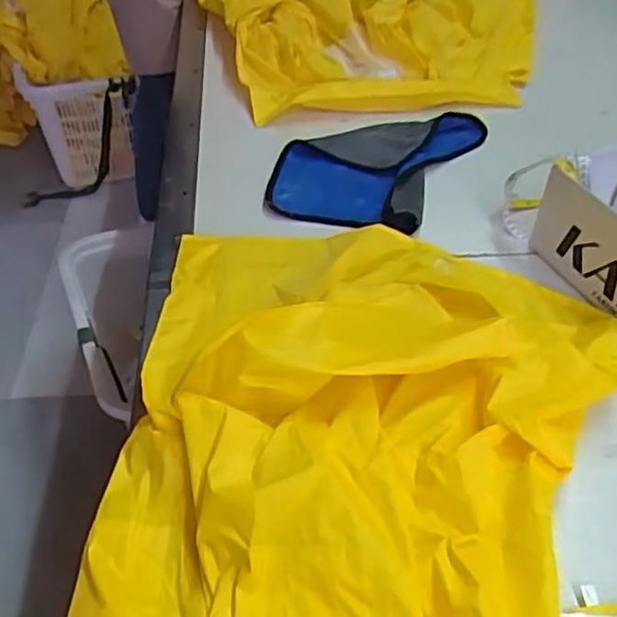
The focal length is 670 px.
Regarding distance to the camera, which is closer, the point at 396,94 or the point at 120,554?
the point at 120,554

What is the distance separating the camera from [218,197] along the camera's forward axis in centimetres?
103.1

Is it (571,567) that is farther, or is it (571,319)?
(571,319)

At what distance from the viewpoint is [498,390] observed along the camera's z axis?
0.657 m

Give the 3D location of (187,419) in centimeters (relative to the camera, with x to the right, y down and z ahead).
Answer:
(-10.9, 10.0, 60.0)

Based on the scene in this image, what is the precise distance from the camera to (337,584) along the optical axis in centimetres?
50.2

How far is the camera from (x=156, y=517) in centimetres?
58.3

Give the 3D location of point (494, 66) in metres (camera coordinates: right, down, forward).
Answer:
(0.389, -0.504, 1.425)

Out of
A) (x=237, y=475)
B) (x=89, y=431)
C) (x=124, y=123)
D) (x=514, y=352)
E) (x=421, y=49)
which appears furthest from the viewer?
(x=124, y=123)

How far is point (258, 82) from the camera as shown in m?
1.243

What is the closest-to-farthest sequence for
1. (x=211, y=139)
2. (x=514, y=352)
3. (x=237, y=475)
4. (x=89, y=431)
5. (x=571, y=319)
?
1. (x=237, y=475)
2. (x=514, y=352)
3. (x=571, y=319)
4. (x=211, y=139)
5. (x=89, y=431)

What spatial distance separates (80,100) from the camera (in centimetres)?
240.2

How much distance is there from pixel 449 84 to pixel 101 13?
1.666m

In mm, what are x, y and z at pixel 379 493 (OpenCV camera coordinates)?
(59, 155, 549)

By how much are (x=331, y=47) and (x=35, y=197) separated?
4.872 ft

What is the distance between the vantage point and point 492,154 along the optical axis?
3.855 ft

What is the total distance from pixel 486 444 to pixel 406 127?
27.87 inches

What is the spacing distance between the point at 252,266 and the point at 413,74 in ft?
2.039

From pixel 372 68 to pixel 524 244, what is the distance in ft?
1.921

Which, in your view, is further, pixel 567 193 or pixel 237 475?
pixel 567 193

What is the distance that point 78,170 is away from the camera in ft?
8.605

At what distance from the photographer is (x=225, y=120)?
3.921 feet

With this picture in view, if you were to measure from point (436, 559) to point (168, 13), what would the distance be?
1591 mm
